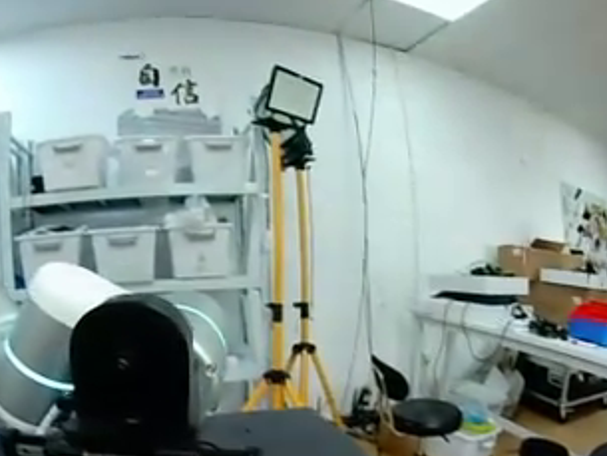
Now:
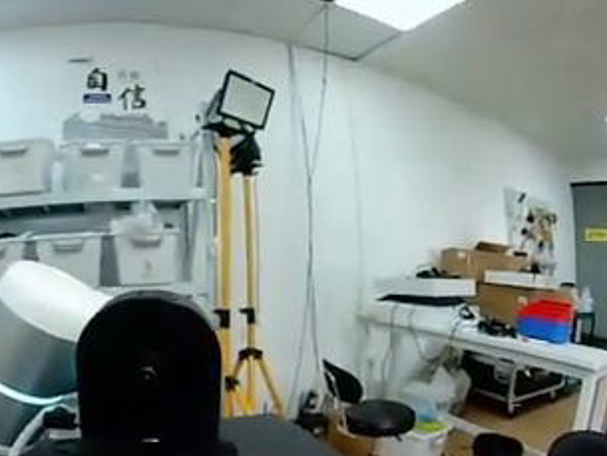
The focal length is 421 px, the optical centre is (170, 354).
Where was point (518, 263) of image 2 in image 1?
[574, 262]
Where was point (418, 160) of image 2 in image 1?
[473, 154]
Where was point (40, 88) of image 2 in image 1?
[93, 84]
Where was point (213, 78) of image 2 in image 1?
[262, 73]
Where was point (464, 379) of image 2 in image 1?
[518, 380]
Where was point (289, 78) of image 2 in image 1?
[340, 71]
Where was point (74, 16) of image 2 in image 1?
[122, 14]
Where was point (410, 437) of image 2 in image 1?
[458, 438]
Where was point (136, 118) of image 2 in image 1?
[189, 113]
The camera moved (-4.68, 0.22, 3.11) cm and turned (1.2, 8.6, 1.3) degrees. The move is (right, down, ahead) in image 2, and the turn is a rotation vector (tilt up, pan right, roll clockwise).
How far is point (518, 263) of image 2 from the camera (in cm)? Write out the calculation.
In image 1: (574, 262)
Lens distortion: too large to triangulate
Depth ≈ 227.5 cm
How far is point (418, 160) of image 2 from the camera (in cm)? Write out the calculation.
In image 1: (473, 154)
Lens distortion: too large to triangulate
Depth ≈ 244.7 cm
